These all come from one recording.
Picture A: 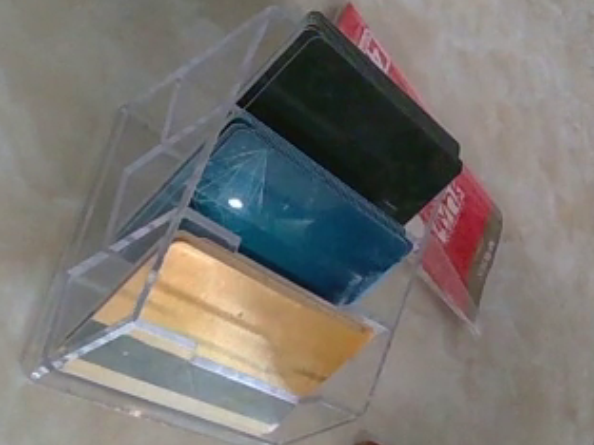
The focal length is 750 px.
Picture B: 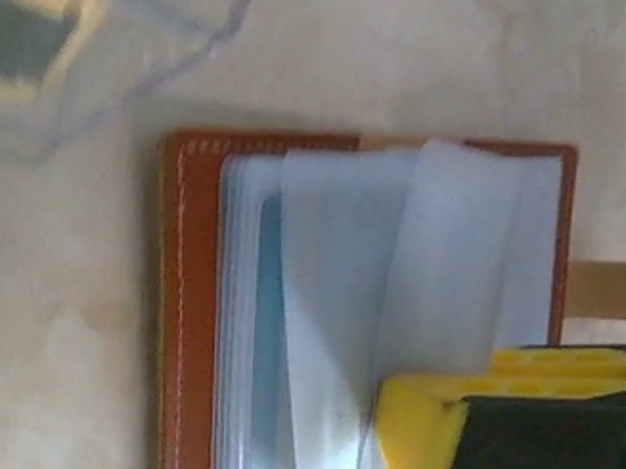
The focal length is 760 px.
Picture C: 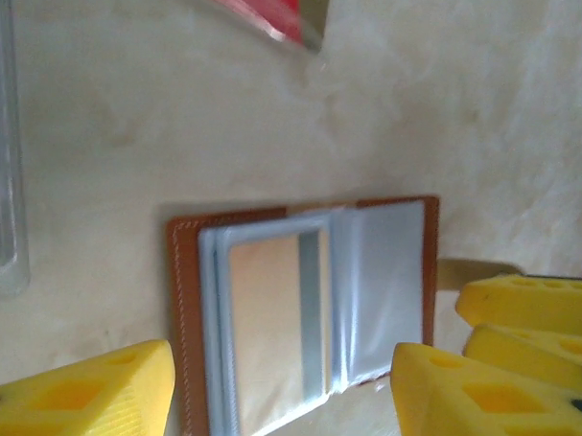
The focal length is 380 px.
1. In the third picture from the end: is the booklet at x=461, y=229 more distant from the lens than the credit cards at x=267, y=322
yes
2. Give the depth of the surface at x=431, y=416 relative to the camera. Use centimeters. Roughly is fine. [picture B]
16 cm
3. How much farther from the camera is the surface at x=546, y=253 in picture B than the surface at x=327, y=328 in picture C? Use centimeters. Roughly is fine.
5 cm
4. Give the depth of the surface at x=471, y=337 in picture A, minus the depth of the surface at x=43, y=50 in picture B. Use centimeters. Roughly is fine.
29 cm
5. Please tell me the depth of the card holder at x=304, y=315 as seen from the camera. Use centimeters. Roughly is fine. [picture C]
18 cm
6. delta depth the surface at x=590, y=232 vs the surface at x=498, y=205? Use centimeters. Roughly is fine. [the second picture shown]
9 cm
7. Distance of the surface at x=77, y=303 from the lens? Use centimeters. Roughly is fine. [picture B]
14 cm
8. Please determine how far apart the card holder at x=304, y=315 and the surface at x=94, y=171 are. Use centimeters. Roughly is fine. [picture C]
11 cm
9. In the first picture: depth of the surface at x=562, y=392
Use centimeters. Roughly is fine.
47 cm
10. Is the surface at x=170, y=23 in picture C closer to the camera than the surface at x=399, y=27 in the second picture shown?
yes
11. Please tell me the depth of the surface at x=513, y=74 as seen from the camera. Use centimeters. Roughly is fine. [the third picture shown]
30 cm
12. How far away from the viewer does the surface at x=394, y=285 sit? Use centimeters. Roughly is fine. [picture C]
22 cm
